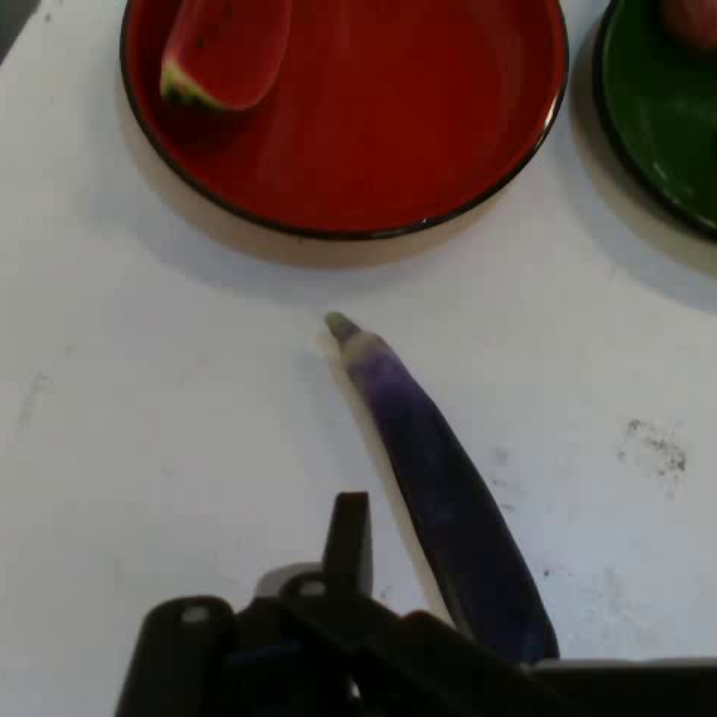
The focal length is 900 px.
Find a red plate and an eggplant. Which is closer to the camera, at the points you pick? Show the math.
Red plate: pixel (369, 223), depth ≈ 48.3 cm
Eggplant: pixel (439, 478), depth ≈ 42.8 cm
Comparison: 42.8 < 48.3
Closer to the camera: eggplant
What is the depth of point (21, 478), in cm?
44.5
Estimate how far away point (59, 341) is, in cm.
47.2
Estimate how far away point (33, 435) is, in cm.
45.4
